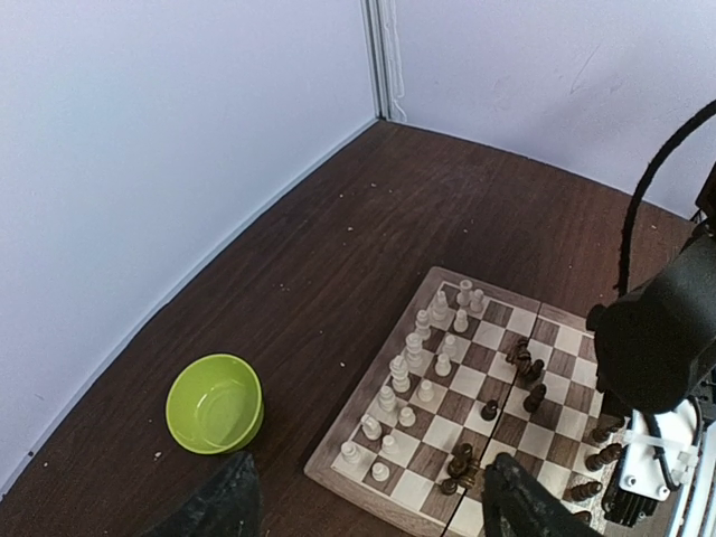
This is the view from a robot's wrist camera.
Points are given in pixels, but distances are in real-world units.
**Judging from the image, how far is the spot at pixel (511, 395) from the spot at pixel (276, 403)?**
25.3cm.

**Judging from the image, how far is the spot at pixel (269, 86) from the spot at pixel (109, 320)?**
45.0cm.

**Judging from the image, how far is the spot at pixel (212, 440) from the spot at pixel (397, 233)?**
37.4cm.

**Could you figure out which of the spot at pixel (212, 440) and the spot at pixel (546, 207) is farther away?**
The spot at pixel (546, 207).

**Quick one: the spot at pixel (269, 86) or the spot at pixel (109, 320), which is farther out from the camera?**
The spot at pixel (269, 86).

